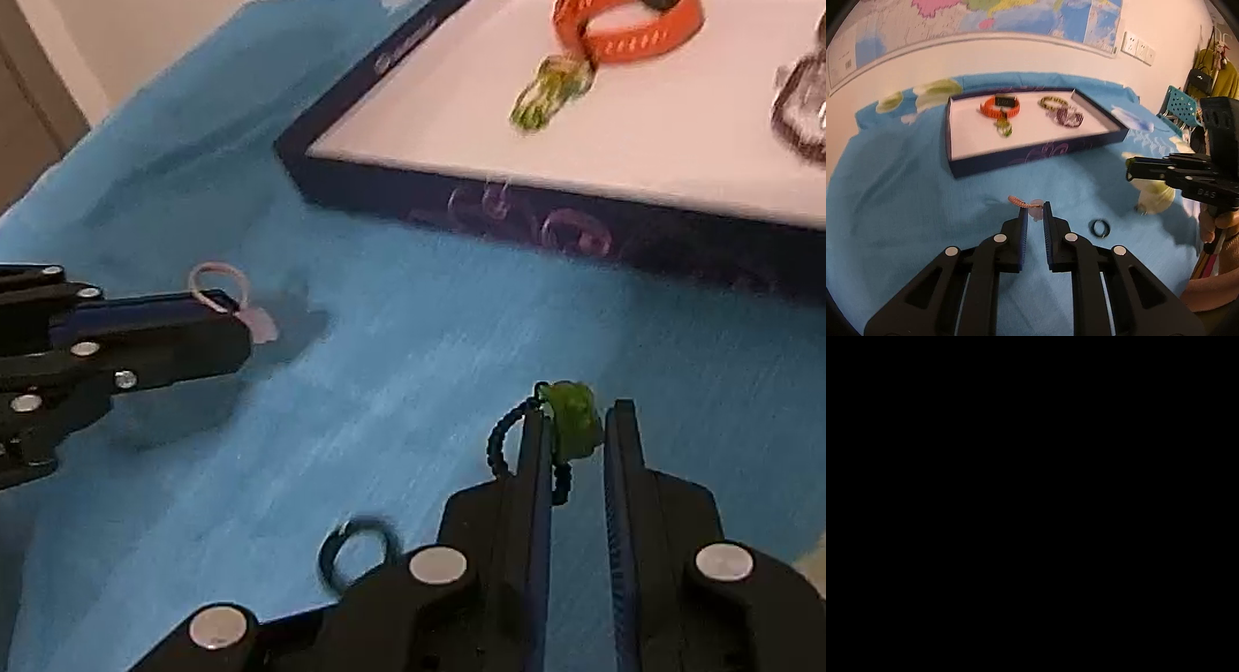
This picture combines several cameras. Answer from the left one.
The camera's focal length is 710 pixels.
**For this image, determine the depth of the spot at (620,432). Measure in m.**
0.104 m

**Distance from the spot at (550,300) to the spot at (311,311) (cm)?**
9.0 cm

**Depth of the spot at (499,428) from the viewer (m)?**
0.185 m

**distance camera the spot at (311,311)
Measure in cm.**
25.5 cm

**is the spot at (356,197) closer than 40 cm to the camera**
yes

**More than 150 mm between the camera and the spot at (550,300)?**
yes

